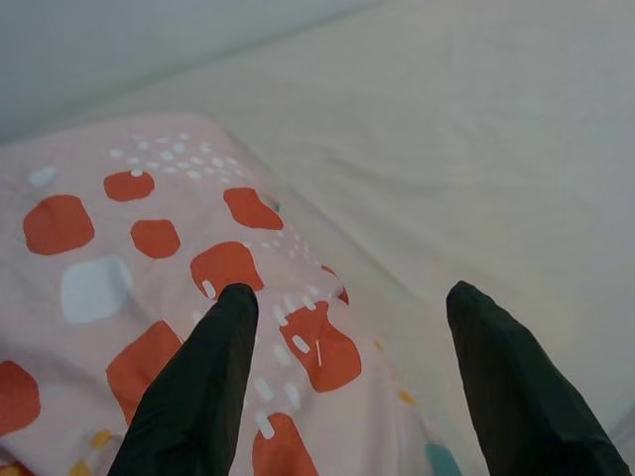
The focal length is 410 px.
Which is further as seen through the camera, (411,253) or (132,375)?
(411,253)

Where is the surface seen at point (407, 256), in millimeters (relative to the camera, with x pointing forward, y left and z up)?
(462, -100, -21)

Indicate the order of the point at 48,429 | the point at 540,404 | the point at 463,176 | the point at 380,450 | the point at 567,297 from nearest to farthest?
the point at 540,404 → the point at 48,429 → the point at 380,450 → the point at 567,297 → the point at 463,176

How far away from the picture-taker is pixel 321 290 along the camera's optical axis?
31.1cm

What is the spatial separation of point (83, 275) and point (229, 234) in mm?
106

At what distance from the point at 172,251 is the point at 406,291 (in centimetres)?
24.6

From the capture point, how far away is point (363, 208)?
1.691ft

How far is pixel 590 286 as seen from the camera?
42.0 cm

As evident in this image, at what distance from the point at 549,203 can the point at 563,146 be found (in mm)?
121

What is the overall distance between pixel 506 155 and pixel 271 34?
22.67 inches

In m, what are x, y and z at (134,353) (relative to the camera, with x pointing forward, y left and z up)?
(0.228, 0.105, -0.066)

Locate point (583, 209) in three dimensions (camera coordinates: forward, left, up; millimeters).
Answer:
(483, -319, 34)

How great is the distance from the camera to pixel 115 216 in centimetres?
32.1

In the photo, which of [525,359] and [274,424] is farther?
[274,424]

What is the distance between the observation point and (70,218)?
12.34 inches

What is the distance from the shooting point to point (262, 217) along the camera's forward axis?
371 mm

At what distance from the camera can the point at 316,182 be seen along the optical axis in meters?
0.554

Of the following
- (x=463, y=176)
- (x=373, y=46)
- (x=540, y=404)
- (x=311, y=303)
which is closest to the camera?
(x=540, y=404)

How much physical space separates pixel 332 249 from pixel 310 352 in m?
0.226

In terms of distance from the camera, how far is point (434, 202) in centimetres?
51.0

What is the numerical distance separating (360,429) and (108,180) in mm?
292

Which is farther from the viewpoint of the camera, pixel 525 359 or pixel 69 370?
pixel 69 370

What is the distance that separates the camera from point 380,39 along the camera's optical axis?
822mm
